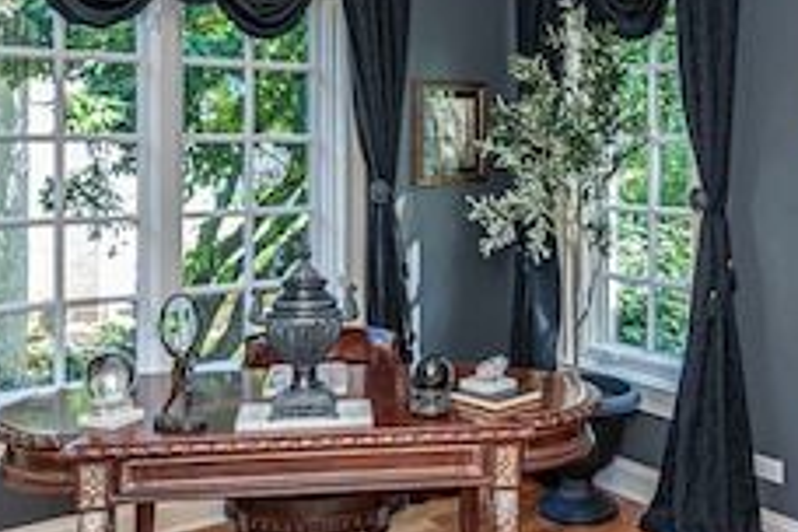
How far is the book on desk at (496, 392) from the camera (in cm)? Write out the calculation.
Endpoints: (451, 395), (541, 394)
Actual size ~ 22.8 cm
Apparent size = sqrt((541 - 451)**2 + (395 - 394)**2) = 90 px
Focal length ~ 980 px
Distance = focal length * actual size / apparent size = 980 * 22.8 / 90 = 248.3 cm
